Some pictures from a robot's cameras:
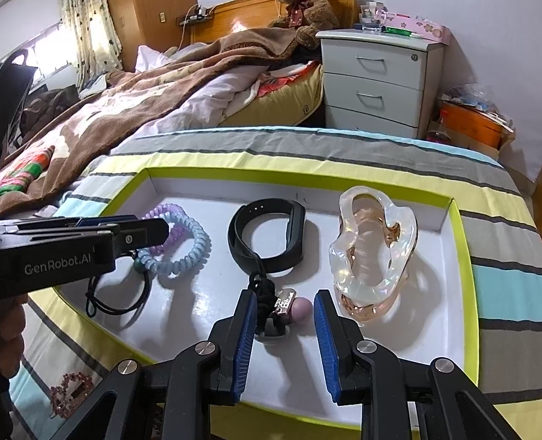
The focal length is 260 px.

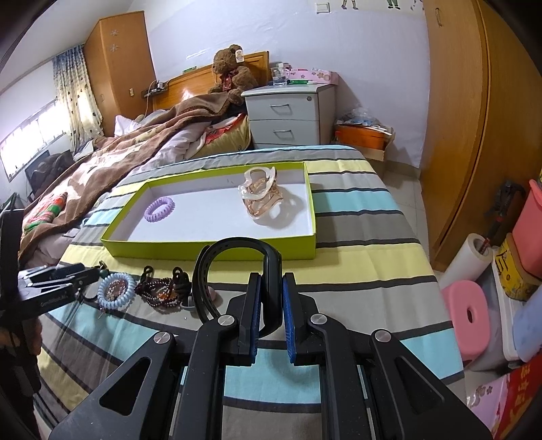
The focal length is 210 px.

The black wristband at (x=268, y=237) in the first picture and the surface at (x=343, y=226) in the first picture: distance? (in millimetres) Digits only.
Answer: 63
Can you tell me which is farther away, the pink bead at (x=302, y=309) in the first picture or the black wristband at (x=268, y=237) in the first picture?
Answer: black wristband
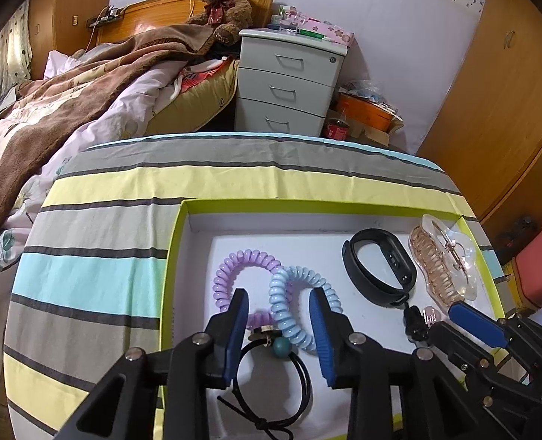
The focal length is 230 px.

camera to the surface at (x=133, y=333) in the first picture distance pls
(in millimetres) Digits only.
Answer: 147
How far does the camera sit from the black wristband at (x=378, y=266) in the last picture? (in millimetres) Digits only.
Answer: 172
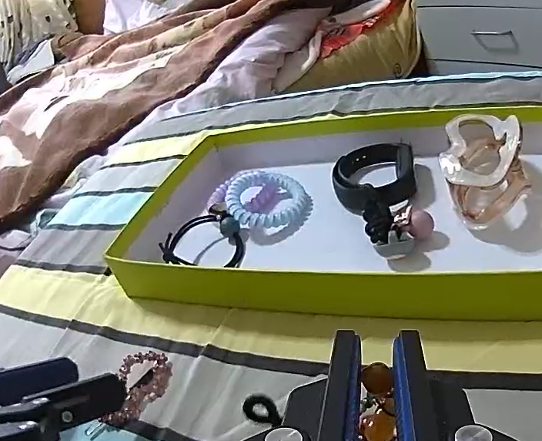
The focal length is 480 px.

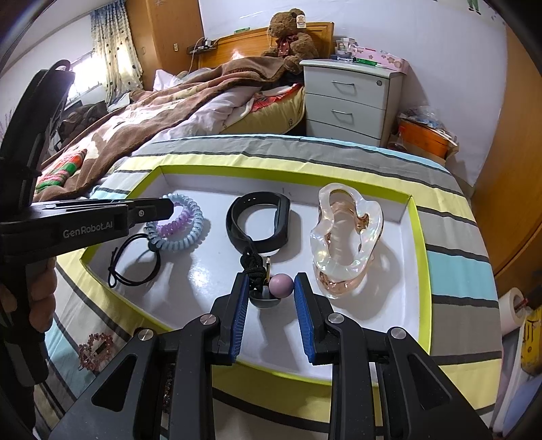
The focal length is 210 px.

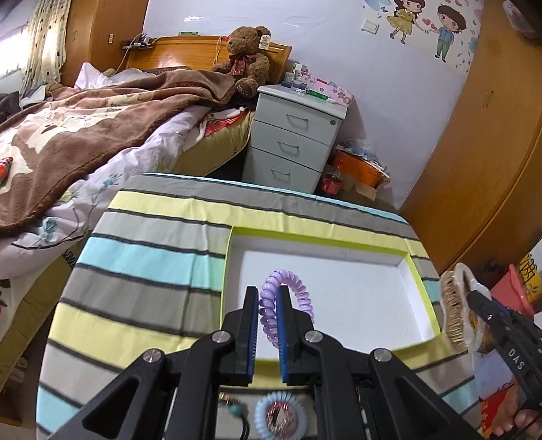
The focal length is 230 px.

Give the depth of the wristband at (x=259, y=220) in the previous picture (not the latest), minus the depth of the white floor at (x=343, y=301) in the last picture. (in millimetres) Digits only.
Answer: -67
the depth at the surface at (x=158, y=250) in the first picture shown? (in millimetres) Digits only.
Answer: 193
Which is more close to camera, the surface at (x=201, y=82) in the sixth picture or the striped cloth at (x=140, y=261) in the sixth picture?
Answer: striped cloth at (x=140, y=261) in the sixth picture
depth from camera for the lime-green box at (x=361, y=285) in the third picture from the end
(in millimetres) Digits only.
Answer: 206
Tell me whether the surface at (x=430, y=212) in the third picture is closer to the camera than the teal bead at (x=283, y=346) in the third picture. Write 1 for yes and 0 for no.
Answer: 0
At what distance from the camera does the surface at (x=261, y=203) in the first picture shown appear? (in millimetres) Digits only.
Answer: 200
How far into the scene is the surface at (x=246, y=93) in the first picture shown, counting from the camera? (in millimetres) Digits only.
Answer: 786
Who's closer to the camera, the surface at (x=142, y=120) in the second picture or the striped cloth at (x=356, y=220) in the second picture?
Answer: striped cloth at (x=356, y=220) in the second picture
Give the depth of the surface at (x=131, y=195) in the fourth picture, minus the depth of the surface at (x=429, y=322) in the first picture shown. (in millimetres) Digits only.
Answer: 301
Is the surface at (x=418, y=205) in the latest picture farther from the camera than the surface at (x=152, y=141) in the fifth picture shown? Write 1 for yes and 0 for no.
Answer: 1
